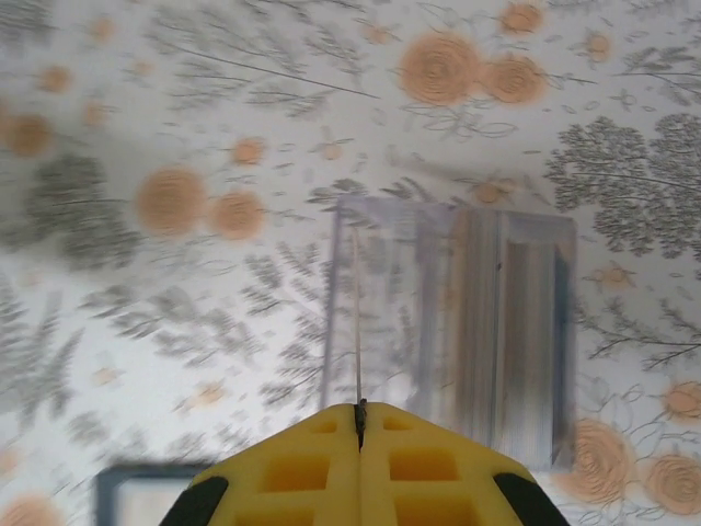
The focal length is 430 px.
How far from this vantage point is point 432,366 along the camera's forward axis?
21.9 centimetres

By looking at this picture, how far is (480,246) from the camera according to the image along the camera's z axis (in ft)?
0.744

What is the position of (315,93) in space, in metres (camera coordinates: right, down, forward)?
(-0.022, -0.099, 0.249)

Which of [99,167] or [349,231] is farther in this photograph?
[99,167]

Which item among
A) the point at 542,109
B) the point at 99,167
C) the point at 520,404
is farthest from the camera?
the point at 99,167

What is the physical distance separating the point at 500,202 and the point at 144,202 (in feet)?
0.665

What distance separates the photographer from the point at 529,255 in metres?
0.223

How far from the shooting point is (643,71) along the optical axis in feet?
0.763

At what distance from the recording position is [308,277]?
23.3 centimetres

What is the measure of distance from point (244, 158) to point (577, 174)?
0.185m

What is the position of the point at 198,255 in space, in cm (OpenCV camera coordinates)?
(-8.7, -0.4, 24.1)

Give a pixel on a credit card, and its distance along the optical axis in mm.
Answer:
(356, 318), 225 mm

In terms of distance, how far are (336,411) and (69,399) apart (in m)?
0.221

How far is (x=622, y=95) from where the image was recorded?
23.2 cm

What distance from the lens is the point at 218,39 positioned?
0.261 m

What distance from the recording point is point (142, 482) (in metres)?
0.224

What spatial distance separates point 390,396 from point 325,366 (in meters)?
0.037

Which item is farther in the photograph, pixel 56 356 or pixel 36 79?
pixel 36 79
